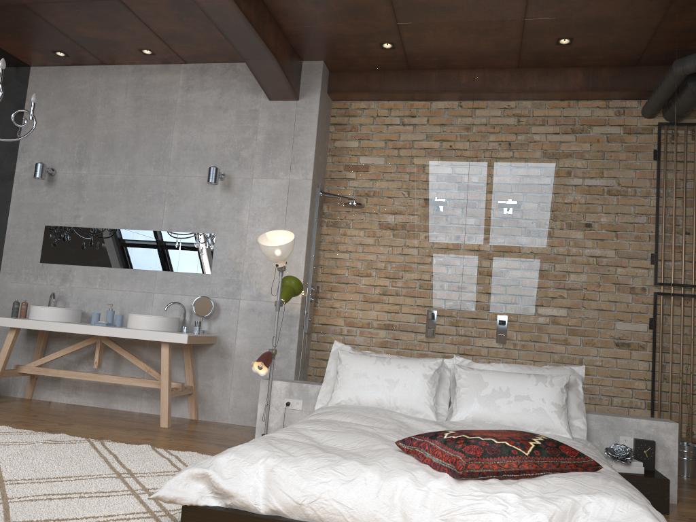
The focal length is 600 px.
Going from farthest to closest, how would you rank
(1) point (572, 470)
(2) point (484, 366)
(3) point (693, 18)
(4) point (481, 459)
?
(3) point (693, 18) > (2) point (484, 366) > (1) point (572, 470) > (4) point (481, 459)

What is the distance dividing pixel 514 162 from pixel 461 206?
0.50 m

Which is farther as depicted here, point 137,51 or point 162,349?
point 137,51

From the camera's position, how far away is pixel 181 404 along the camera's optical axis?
5460 mm

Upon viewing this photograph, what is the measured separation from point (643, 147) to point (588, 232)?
718mm

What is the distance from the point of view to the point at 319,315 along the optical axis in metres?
4.64

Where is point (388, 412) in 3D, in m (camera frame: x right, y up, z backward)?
(0.24, -0.91, -3.62)

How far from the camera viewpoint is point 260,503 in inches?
89.1

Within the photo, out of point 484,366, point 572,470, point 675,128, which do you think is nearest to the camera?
point 572,470

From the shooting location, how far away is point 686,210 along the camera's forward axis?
5070 mm

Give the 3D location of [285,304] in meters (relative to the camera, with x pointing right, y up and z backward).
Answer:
(-0.49, -0.34, -4.71)

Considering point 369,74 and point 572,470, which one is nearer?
point 572,470

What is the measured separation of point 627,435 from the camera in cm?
388

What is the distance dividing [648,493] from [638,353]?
97 centimetres

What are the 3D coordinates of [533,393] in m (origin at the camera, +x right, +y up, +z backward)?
(1.13, -0.81, -3.69)

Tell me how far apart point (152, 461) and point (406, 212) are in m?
2.46

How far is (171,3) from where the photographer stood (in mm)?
4798

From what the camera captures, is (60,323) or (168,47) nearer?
(60,323)

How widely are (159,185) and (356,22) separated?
2.42m

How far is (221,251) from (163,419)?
5.13 feet

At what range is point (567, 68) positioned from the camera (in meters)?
4.47

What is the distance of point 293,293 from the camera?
4491mm

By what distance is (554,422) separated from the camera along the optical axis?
358 centimetres
